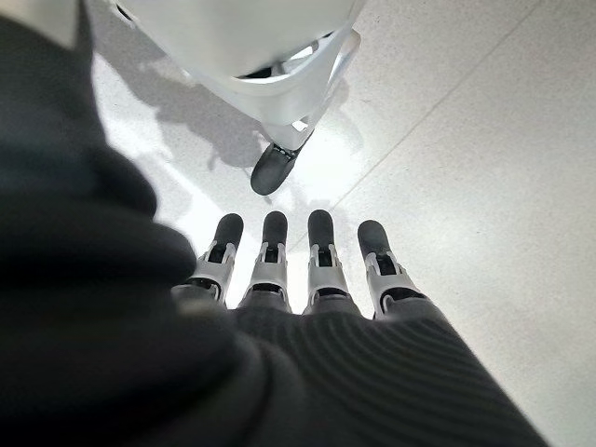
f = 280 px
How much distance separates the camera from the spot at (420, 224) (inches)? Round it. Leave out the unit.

23

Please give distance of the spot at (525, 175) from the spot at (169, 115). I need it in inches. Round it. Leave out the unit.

28

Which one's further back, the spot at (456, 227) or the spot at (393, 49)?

spot at (456, 227)

